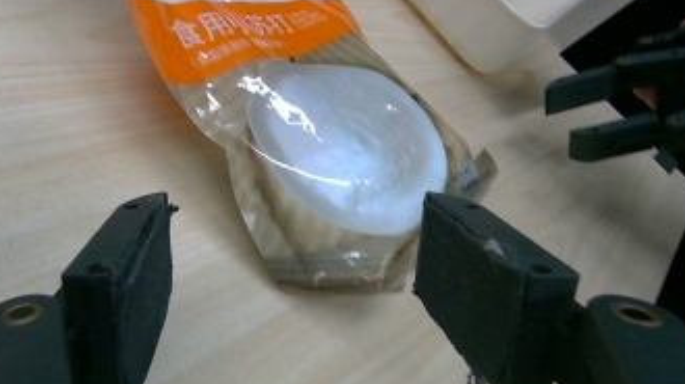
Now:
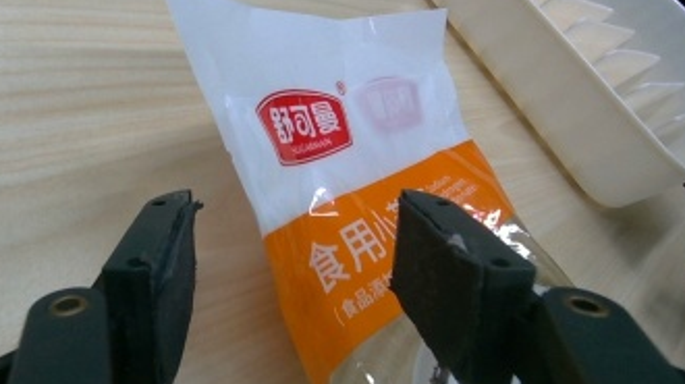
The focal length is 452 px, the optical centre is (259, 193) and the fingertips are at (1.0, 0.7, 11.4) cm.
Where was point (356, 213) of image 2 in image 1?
[212, 10]
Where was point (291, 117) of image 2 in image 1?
out of view
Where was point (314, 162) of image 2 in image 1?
out of view
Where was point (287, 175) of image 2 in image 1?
out of view
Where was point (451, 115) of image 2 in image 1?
out of view
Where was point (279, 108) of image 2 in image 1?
out of view
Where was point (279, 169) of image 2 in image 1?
out of view
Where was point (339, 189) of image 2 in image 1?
out of view
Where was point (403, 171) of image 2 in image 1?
[267, 3]
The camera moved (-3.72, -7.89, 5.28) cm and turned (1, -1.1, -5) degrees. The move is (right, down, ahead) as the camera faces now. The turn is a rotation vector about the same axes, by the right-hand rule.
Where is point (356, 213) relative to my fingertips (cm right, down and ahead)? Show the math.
In image 1: (212, 10)
Lens distortion: small
With the camera's turn undone = (212, 10) rotated by (-1, 1.1, 5) degrees = (237, 16)
Shift in y = 16 - 213 = -197 px
Pixels from centre = 16 - 193 = -177 px
Depth = (focal length * move down - pixels from centre * move ahead) / shift = (452 * (-7.89) - (-177) * 5.28) / (-197) = (-3566.28 - (-934.56)) / (-197) = -2631.72 / (-197) = 13.4 cm
Right of the camera = (x - centre x) * depth / focal length = (356 - 259) * 13.4 / 452 = 2.9 cm
Down from the camera = (y - centre y) * depth / focal length = (213 - 193) * 13.4 / 452 = 0.6 cm
Offset = (right, down, depth) - fingertips = (2.9, 0.6, 13.4) - (1.0, 0.7, 11.4) = (1.9, -0.1, 2.0) cm
Would the fingertips close on that exact spot? no
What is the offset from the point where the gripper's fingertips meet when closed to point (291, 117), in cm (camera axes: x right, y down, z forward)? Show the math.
In image 1: out of view, so can't triangulate
Estimated depth ~ 13.5 cm
Right of the camera = (x - centre x) * depth / focal length = (291 - 259) * 13.5 / 452 = 1.0 cm
Down from the camera = (y - centre y) * depth / focal length = (117 - 193) * 13.5 / 452 = -2.3 cm
Offset = (right, down, depth) - fingertips = (1.0, -2.3, 13.5) - (1.0, 0.7, 11.4) = (0.0, -3.0, 2.1) cm
Would the fingertips close on that exact spot? no
